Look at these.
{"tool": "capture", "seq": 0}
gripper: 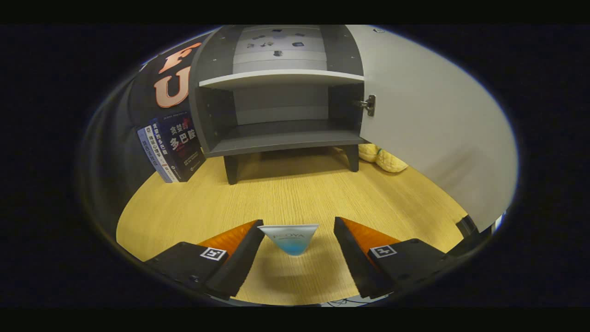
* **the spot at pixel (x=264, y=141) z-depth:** 0.224 m.
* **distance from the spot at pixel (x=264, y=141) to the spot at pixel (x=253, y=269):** 0.202 m.
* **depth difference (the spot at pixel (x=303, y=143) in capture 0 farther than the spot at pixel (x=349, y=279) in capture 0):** 0.105 m.
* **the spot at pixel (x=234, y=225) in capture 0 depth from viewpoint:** 0.178 m.
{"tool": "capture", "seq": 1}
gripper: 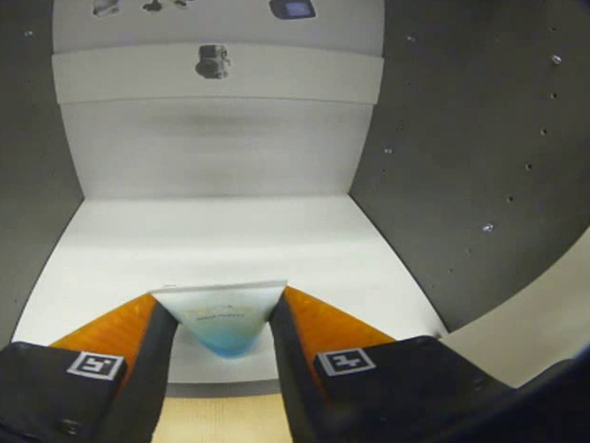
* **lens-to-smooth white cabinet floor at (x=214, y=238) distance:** 0.172 m.
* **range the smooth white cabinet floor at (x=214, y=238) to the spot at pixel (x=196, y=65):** 0.113 m.
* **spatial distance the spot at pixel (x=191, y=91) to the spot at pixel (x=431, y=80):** 0.132 m.
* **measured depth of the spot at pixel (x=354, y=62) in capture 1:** 0.164 m.
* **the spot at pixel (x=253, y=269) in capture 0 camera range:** 0.127 m.
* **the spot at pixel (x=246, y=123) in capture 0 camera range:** 0.321 m.
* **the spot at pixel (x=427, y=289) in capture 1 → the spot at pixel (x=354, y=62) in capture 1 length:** 0.153 m.
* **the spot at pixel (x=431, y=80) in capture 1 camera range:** 0.131 m.
